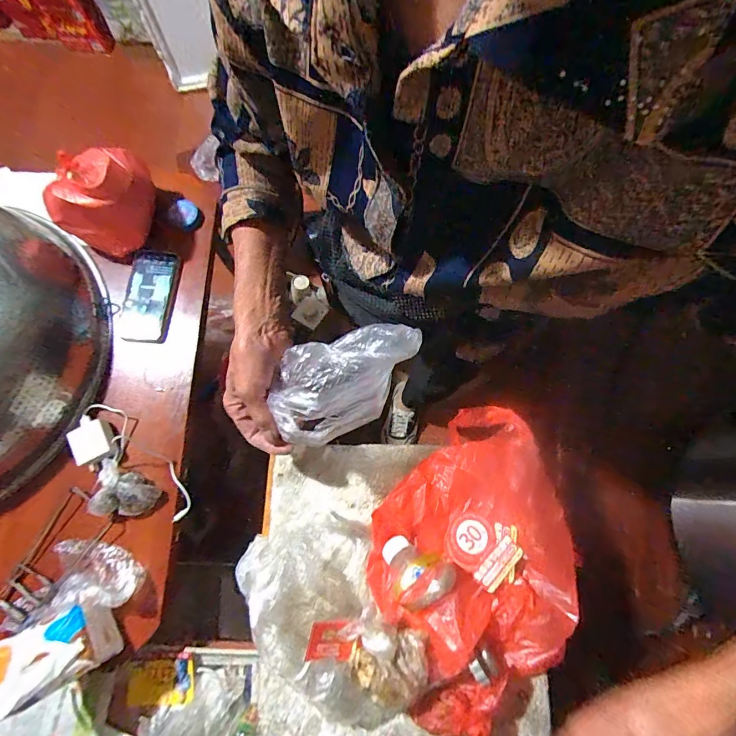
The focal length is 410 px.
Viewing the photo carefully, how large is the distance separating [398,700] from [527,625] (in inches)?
5.51

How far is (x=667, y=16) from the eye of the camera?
0.126 m

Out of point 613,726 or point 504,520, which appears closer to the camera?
point 613,726

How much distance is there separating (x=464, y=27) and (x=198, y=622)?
124.6cm

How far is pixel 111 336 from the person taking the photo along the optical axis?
0.733 m

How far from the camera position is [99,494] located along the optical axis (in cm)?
60.5

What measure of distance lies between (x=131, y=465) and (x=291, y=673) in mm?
419

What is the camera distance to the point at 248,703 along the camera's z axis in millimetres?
633

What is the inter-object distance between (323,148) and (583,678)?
2.215 ft

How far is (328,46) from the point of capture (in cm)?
16.9

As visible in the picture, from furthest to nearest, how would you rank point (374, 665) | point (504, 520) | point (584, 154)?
point (504, 520) → point (374, 665) → point (584, 154)

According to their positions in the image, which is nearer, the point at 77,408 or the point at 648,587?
the point at 648,587

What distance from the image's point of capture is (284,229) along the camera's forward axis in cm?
41.9

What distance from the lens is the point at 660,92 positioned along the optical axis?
0.449 ft

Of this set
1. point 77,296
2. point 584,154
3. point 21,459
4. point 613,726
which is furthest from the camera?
point 77,296

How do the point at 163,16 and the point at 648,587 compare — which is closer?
the point at 648,587

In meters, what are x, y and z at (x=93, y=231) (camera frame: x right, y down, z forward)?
(-0.457, -0.226, 0.684)

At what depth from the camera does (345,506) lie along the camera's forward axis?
0.447 metres

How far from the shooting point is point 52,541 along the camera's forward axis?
2.063 feet

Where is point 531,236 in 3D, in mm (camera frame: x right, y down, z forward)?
(88, -71, 222)

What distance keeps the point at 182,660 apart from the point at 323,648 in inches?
16.03

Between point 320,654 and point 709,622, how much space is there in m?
0.466

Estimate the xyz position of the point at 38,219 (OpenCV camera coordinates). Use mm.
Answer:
(-613, -276, 764)
